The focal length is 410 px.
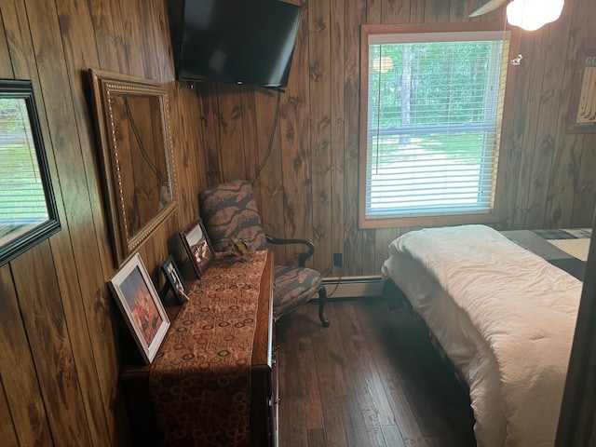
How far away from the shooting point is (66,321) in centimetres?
101

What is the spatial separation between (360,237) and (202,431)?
7.41ft

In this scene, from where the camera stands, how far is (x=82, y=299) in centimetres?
110

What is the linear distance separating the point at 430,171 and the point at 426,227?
463 millimetres

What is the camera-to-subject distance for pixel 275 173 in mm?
3176

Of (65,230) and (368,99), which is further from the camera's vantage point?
(368,99)

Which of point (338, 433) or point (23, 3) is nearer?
point (23, 3)

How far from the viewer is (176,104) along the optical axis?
7.57 feet

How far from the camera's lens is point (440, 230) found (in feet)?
9.00

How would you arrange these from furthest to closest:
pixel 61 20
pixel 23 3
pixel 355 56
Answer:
pixel 355 56, pixel 61 20, pixel 23 3

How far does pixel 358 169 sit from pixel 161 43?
1.73m

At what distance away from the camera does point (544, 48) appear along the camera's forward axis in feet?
10.0

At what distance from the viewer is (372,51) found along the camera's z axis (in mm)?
3006

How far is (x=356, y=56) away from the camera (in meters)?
2.98

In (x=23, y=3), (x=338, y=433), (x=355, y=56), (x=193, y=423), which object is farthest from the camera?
(x=355, y=56)

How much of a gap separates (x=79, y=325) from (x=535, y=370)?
1497 mm

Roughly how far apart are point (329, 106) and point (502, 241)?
1543 millimetres

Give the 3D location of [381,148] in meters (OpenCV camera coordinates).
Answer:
(0.66, -0.59, 3.21)

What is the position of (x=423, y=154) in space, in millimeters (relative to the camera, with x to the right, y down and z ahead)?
(1000, -554, 3240)

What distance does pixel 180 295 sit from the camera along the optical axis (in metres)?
1.77

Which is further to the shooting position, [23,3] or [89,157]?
[89,157]

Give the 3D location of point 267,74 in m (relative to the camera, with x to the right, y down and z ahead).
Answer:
(-0.20, -1.01, 2.73)

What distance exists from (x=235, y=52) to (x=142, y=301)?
5.45 feet
